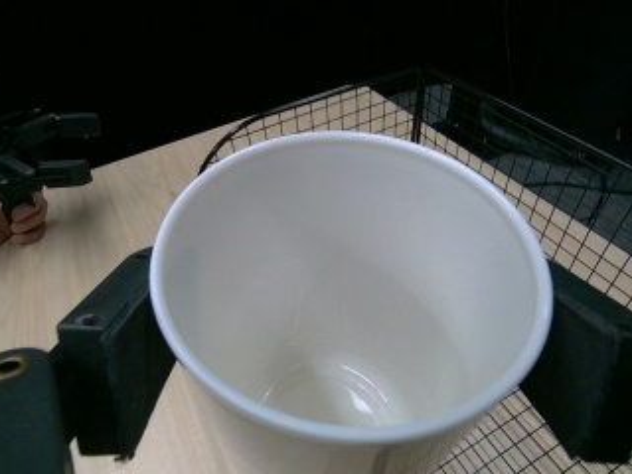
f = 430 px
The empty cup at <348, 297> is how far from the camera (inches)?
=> 5 inches
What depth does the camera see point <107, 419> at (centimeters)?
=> 6 centimeters
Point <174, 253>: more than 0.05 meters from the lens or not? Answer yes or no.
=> yes
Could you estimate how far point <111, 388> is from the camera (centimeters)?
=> 6 centimeters
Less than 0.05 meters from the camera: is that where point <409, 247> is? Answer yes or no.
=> no
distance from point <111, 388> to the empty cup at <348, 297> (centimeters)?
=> 7 centimeters
